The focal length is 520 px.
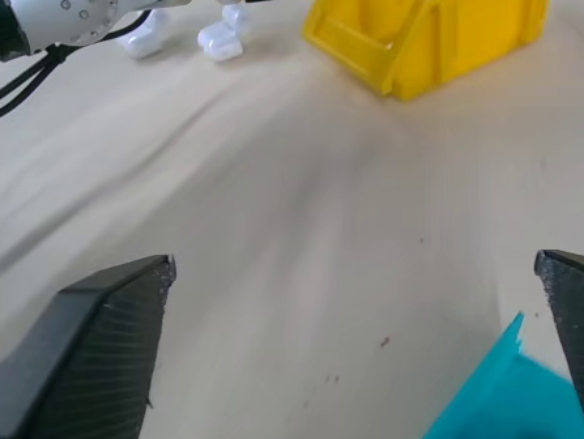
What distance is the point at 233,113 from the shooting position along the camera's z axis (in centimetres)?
41.2

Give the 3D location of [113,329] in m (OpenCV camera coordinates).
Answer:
(-0.026, 0.016, 0.076)

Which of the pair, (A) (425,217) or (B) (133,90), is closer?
(A) (425,217)

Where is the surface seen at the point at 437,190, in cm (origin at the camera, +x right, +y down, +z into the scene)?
(8.8, -1.8, 30.7)

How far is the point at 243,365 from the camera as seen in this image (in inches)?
9.82

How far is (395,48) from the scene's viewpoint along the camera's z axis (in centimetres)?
34.4

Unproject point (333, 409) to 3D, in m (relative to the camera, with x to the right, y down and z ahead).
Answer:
(0.019, 0.083, 0.223)

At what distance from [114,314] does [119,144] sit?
35.8cm

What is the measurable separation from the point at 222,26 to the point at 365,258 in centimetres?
29.5

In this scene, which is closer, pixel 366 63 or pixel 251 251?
pixel 251 251

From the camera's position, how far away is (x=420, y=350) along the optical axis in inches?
9.17

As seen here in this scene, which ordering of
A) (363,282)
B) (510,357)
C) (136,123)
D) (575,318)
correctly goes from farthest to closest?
(136,123)
(363,282)
(510,357)
(575,318)

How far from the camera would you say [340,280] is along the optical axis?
27.3cm

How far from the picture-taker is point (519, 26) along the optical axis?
382 millimetres

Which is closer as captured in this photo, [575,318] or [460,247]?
[575,318]

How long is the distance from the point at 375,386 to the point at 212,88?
30.6cm

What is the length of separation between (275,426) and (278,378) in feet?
0.076

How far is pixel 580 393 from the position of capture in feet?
0.271

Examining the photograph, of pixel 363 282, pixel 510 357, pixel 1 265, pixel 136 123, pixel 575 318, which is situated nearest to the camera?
pixel 575 318

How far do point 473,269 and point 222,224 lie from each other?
0.152 m

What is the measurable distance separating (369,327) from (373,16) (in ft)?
0.961

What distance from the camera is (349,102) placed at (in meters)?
0.393

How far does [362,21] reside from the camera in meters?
0.432
